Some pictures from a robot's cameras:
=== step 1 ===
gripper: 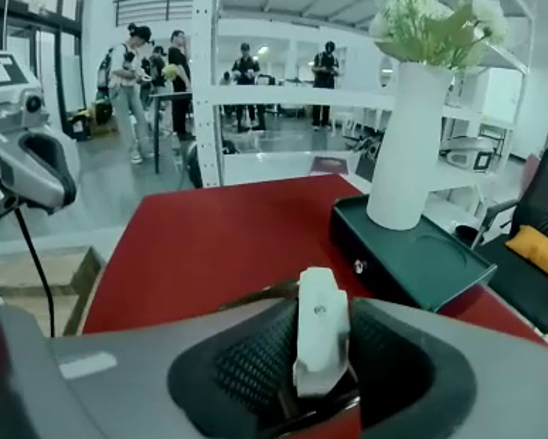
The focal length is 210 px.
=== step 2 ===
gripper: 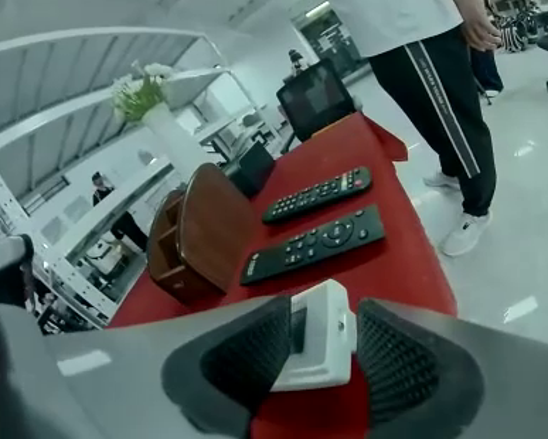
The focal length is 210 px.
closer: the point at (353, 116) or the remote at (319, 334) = the remote at (319, 334)
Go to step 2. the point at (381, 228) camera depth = 14.8 cm
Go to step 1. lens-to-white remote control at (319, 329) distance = 10.3 cm
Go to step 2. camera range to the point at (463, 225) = 76.8 cm
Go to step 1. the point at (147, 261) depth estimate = 38.3 cm
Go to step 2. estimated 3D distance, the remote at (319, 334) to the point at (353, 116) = 49.8 cm
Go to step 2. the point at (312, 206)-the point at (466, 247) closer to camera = the point at (312, 206)
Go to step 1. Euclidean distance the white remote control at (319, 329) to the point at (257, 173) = 92.6 cm
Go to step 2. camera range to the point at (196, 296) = 29.1 cm
